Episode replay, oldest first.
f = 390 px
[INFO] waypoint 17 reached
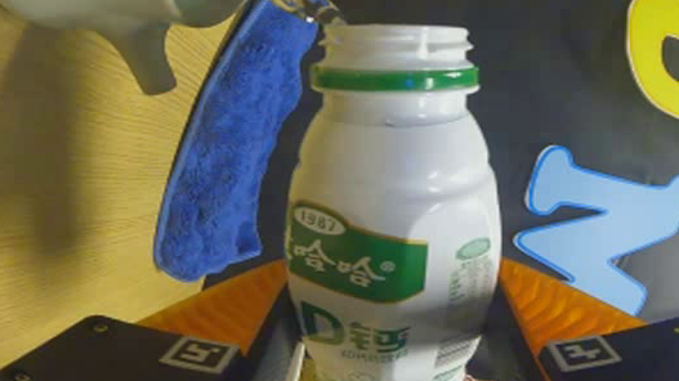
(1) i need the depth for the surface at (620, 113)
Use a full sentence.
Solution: The scene depth at the surface at (620, 113) is 468 mm.
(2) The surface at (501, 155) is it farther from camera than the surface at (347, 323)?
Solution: yes
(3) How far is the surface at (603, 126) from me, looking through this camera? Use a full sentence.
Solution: The z-distance from the camera to the surface at (603, 126) is 477 mm.
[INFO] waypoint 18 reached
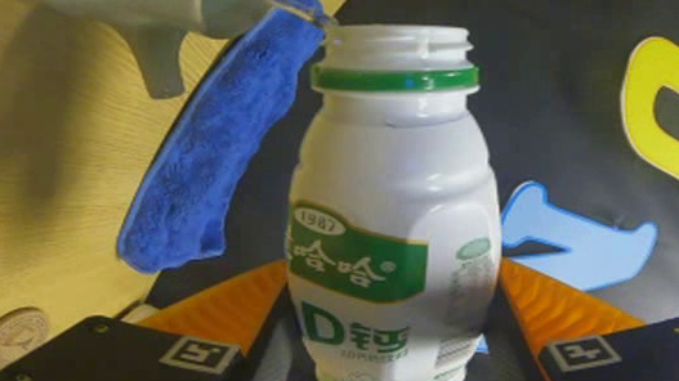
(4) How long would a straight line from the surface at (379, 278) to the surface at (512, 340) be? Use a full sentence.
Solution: distance from the surface at (379, 278) to the surface at (512, 340) is roughly 45 mm
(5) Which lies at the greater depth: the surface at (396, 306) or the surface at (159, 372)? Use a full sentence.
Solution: Ranking the surface at (396, 306) and the surface at (159, 372) by depth, the farther comes out as the surface at (396, 306).
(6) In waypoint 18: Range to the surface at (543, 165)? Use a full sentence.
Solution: The distance from the camera to the surface at (543, 165) is 505 mm.
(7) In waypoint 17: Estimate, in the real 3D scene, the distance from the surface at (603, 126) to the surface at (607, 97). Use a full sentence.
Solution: Between the surface at (603, 126) and the surface at (607, 97), the distance is 53 mm.
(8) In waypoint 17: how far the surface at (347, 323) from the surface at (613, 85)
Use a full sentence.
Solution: A string stretched from the surface at (347, 323) to the surface at (613, 85) would measure 588 mm.
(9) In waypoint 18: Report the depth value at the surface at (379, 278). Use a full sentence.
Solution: The range from the camera to the surface at (379, 278) is 92 mm.
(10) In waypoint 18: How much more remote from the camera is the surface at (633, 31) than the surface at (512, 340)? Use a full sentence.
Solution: Measured from the camera, the surface at (633, 31) sits behind the surface at (512, 340) by 360 mm.
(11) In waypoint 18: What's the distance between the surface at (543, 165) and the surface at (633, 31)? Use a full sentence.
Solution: The surface at (543, 165) and the surface at (633, 31) are 325 mm apart.
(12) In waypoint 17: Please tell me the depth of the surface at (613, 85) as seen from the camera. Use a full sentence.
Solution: The distance between the lens and the surface at (613, 85) is 462 mm.
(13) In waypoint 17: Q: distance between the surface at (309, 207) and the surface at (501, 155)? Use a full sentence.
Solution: From the surface at (309, 207) to the surface at (501, 155) it is 465 mm.
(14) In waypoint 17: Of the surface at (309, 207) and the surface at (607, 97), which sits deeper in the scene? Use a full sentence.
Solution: Comparing how far the surface at (309, 207) and the surface at (607, 97) are from the camera, the farther is the surface at (607, 97).
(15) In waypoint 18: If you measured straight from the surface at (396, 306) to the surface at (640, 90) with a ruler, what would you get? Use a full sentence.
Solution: Measured point to point, the surface at (396, 306) and the surface at (640, 90) are 632 mm apart.
